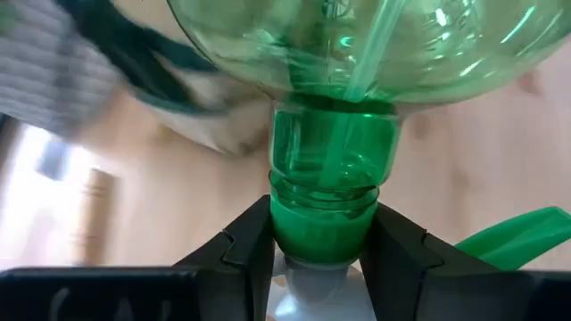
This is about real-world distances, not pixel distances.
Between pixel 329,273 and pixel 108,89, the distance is 35.2cm.
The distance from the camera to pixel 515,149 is 26.8cm.
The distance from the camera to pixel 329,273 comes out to 8.4cm.
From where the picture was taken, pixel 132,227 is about 28.6cm away.
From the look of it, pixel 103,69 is 32.1cm from the camera.
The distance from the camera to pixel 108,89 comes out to 33.3cm.
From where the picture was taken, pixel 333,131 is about 6.6cm away.
